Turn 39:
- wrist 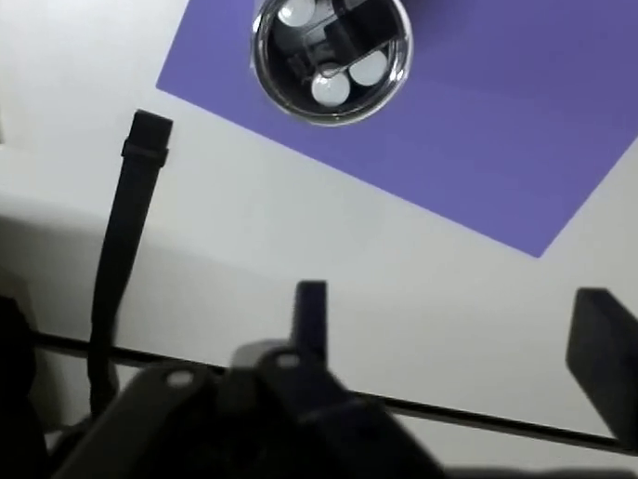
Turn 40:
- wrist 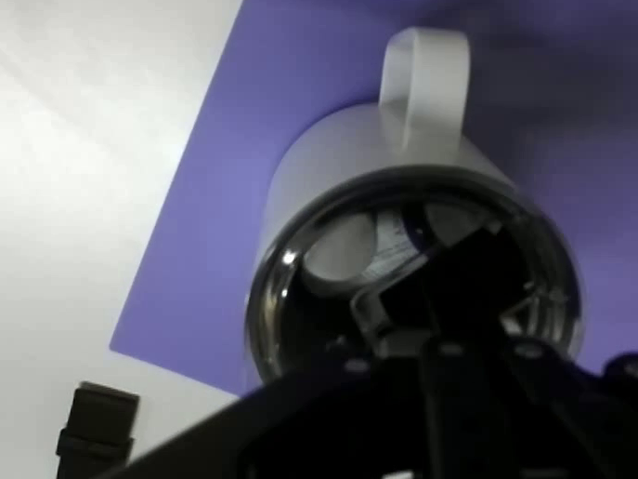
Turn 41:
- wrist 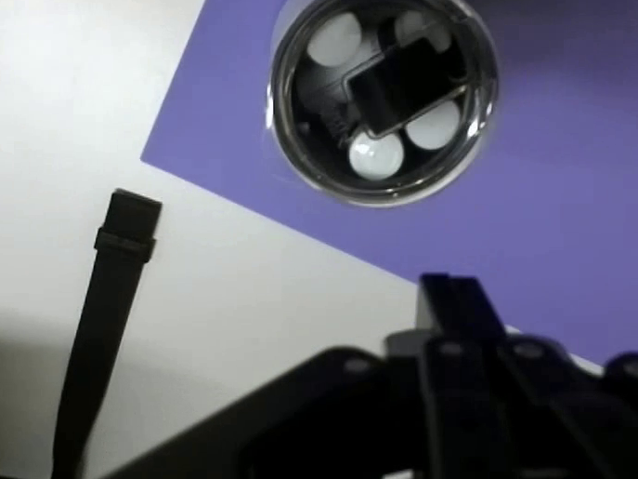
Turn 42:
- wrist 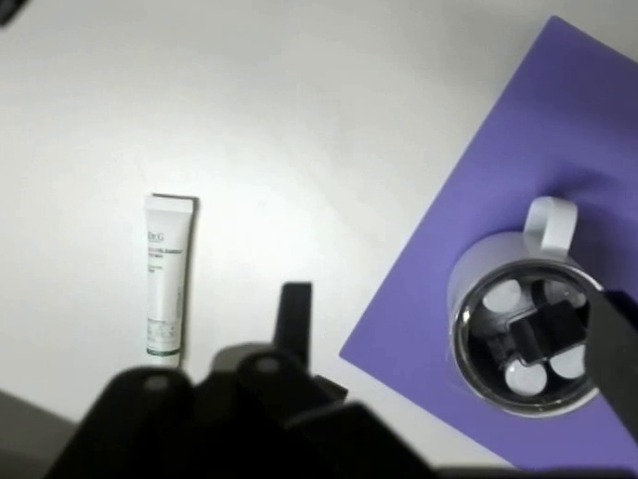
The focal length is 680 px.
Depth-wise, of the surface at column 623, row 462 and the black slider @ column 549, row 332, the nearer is the black slider @ column 549, row 332.
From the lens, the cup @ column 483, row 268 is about 364mm away.
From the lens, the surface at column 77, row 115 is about 470mm away.
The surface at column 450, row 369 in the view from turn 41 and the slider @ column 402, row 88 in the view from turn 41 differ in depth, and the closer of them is the surface at column 450, row 369 in the view from turn 41.
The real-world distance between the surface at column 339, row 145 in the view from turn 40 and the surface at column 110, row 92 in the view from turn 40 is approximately 96mm.
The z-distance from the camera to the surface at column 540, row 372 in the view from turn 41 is 120mm.
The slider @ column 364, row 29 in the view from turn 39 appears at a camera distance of 361mm.
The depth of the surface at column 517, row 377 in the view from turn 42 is 364mm.
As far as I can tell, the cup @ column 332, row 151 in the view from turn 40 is 199mm from the camera.
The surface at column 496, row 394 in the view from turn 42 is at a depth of 361mm.
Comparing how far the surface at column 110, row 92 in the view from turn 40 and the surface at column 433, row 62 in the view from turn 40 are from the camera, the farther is the surface at column 110, row 92 in the view from turn 40.
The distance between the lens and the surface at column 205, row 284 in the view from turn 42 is 478mm.
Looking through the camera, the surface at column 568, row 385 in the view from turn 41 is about 114mm away.
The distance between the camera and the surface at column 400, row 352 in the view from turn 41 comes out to 141mm.
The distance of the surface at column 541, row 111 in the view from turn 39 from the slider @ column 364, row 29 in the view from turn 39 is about 188mm.
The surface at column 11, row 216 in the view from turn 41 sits 369mm from the camera.
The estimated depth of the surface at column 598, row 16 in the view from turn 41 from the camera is 334mm.
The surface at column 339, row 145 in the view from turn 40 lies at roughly 202mm from the camera.
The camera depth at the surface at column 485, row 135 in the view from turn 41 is 256mm.
